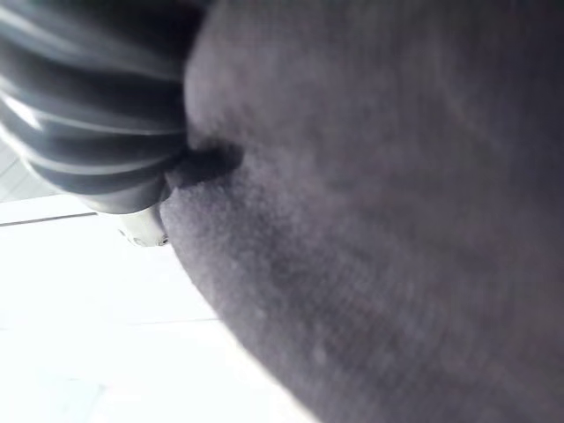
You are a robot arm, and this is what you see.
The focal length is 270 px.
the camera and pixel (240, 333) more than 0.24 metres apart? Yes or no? No.
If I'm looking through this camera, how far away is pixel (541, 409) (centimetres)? The depth is 10.3 centimetres.
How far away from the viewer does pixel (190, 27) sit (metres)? Its depth is about 0.072 metres.
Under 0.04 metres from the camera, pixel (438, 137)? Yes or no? No.
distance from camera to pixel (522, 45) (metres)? Somewhere near 0.071 metres.
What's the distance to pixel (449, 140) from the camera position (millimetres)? I'd say 89 millimetres.
